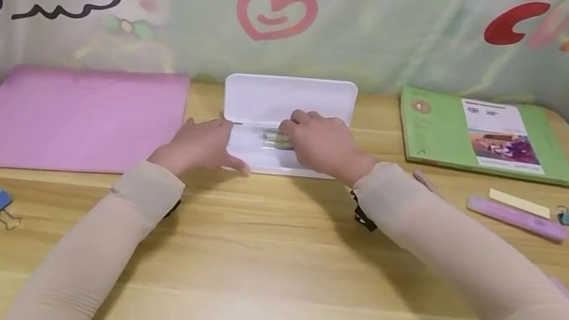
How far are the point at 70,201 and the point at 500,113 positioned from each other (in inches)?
27.51

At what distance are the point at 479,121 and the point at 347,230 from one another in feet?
1.092

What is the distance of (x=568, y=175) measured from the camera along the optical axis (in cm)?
64.6

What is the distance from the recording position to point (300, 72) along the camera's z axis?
690mm

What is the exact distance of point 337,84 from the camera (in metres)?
0.604

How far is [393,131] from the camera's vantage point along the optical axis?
709mm

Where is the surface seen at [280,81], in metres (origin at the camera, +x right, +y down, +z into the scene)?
(-0.006, -0.131, 0.593)

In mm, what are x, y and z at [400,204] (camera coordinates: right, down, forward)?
(120, 50, 448)

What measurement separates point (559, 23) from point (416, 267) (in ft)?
1.485

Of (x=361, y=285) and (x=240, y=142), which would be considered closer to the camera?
(x=361, y=285)

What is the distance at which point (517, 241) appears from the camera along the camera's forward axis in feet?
1.937

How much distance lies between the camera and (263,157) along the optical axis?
0.600 metres

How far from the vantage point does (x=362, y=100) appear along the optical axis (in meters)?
0.768

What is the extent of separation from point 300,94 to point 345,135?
12.0 centimetres

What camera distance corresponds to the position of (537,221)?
59.1 cm

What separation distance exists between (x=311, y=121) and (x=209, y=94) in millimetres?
236

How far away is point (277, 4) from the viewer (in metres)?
0.564

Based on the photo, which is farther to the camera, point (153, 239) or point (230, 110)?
point (230, 110)

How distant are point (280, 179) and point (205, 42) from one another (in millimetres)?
280

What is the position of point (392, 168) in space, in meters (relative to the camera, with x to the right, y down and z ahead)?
(0.119, 0.010, 0.473)

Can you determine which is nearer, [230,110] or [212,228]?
[212,228]
